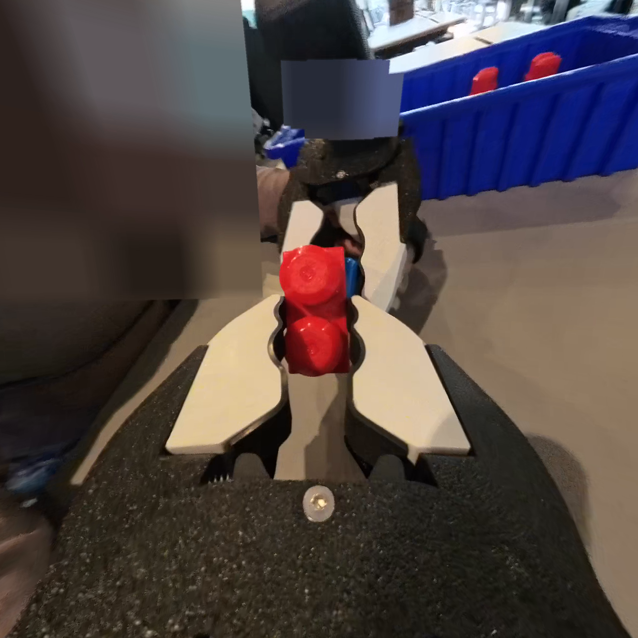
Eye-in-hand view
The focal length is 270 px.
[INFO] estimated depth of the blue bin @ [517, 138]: 10.8 inches
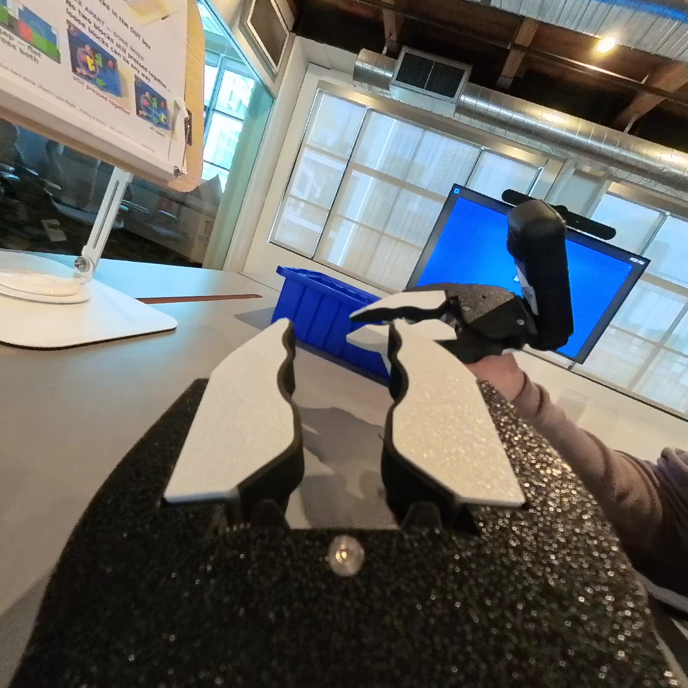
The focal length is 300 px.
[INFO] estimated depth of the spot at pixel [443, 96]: 114.7 inches
